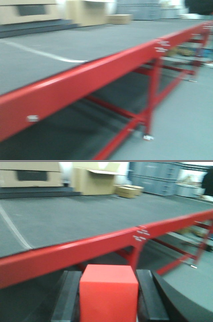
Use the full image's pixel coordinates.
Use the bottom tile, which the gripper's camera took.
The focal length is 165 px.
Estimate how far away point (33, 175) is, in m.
1.268
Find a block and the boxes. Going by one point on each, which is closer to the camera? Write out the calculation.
Block: pixel (109, 293), depth ~ 9.5 cm
Boxes: pixel (96, 182), depth ~ 163.9 cm
Depths: 9.5 < 163.9
Closer to the camera: block
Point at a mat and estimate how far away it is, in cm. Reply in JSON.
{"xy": [83, 215], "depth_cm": 107.4}
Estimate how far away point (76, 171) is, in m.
1.570
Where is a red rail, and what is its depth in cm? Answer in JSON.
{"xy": [66, 253], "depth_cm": 68.9}
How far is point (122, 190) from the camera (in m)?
1.775
